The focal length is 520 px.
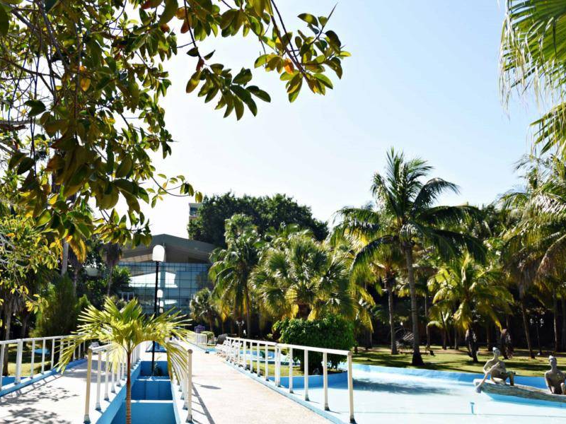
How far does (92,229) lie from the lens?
3.66m

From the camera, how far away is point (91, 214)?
4.12 metres

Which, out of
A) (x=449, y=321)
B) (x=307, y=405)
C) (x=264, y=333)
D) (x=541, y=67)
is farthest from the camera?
(x=264, y=333)

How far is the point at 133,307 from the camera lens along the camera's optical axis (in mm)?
7058

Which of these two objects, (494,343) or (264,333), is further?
(264,333)

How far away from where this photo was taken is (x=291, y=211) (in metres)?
64.3

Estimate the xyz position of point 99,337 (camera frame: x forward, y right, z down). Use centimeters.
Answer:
(677, -241, 165)

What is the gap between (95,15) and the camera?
3.16 meters

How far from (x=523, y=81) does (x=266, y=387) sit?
28.5 feet

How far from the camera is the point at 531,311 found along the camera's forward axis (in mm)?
35949

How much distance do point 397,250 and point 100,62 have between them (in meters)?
23.8

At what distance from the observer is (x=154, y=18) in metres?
3.13

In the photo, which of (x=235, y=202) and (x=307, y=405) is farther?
(x=235, y=202)

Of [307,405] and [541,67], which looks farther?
[307,405]

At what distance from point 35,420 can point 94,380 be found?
18.7 ft

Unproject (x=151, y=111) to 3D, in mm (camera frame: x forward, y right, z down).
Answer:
(4860, -1235, -948)

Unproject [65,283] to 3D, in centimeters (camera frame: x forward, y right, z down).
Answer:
(2225, -942, 308)

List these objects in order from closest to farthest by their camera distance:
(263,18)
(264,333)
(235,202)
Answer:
1. (263,18)
2. (264,333)
3. (235,202)

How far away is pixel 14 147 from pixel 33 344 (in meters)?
9.34

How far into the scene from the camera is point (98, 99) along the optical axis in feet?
12.3

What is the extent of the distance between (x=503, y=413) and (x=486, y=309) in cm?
1487

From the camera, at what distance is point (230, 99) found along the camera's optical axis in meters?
2.69

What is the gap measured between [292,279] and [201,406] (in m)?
14.6
